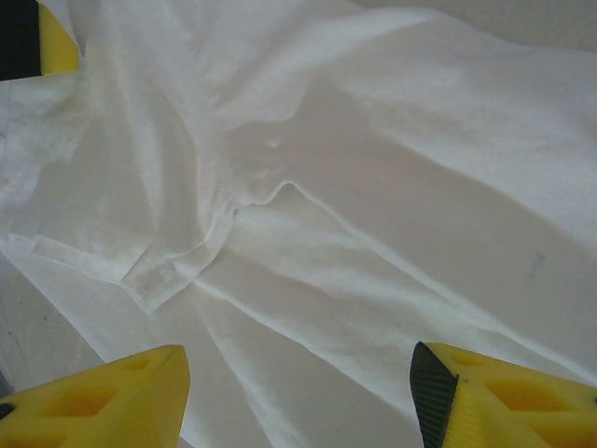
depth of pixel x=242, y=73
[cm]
19.3 cm
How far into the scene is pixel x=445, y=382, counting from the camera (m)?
0.073 m
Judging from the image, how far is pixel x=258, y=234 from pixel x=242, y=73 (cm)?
8.7 cm
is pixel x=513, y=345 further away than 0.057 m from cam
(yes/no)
yes
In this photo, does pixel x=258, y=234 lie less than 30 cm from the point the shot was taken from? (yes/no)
yes
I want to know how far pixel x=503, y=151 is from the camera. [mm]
139 mm
